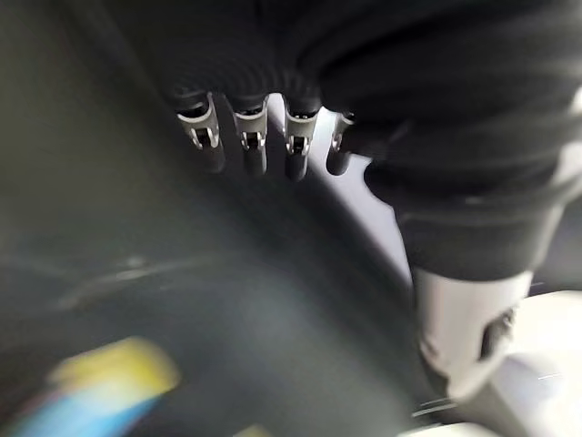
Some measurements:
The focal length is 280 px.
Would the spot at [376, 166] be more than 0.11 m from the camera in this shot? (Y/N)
N
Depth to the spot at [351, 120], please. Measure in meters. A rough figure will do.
0.07
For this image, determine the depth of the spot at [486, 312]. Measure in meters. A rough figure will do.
0.07
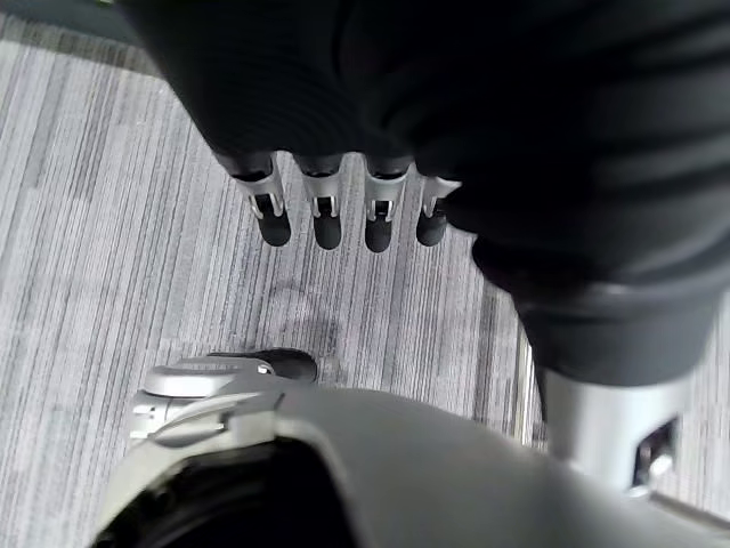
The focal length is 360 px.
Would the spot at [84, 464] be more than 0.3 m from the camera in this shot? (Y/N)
Y
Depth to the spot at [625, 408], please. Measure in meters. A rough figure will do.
0.07
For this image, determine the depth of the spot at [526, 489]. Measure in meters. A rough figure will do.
0.10
